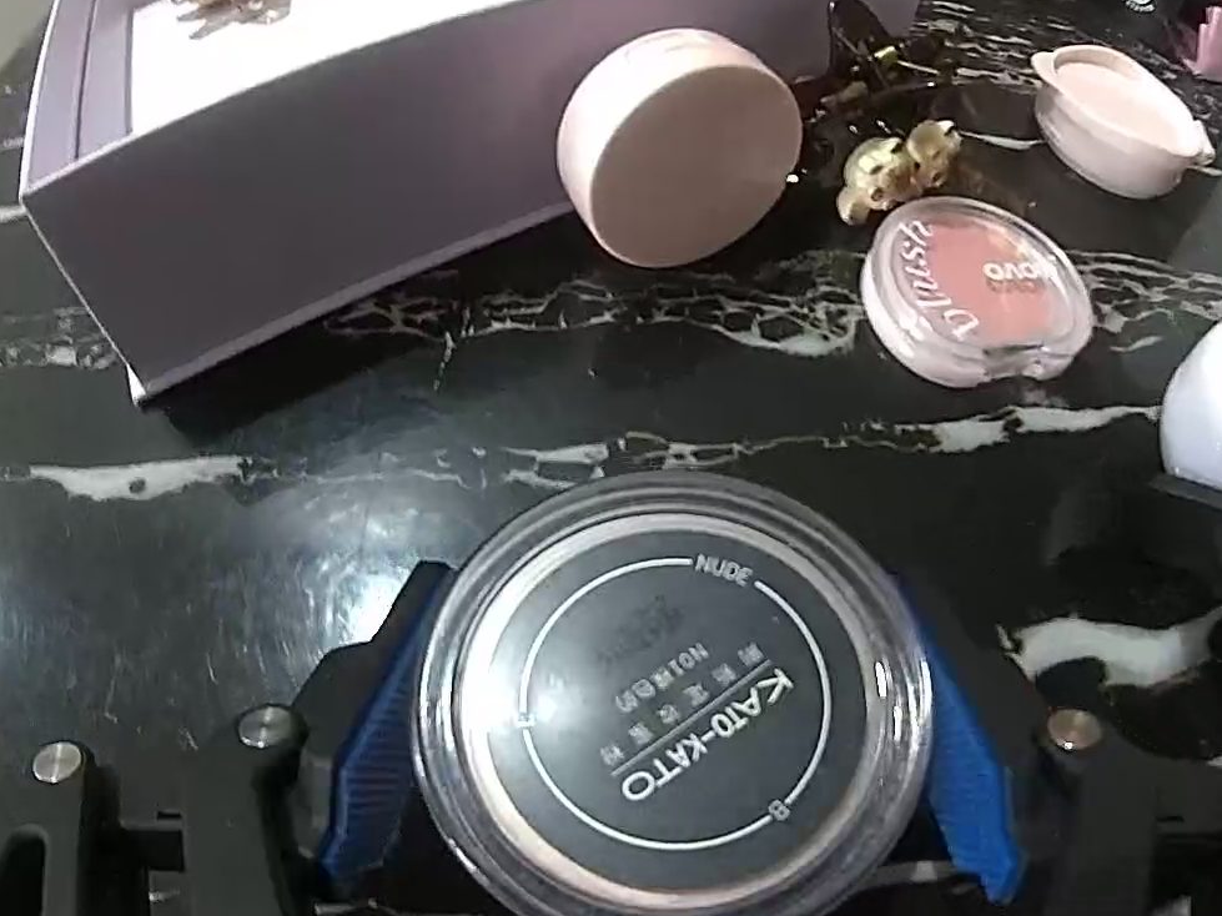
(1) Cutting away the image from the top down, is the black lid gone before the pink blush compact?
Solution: No
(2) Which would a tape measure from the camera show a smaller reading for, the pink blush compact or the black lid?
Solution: The black lid
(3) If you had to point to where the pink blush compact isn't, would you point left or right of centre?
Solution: Left
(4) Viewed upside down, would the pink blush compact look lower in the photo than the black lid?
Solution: Yes
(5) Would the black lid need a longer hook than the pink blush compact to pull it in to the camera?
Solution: No
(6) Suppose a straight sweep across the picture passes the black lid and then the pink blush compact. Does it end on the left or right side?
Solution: Right
